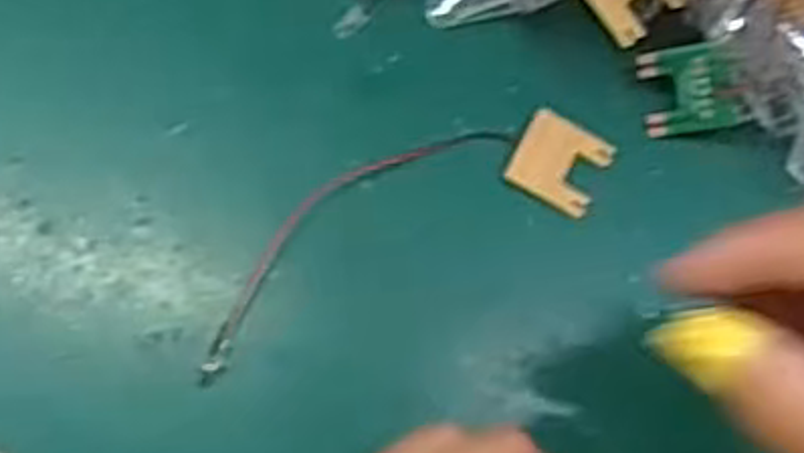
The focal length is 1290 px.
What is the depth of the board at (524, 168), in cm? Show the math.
Edges: (214, 330), (615, 152)
True size ≈ 12.9 cm
Size in pixels = √((615 - 214)² + (330 - 152)²) = 439 px
Distance = focal length × true size / size in pixels = 1290 × 12.9 / 439 = 37.9 cm
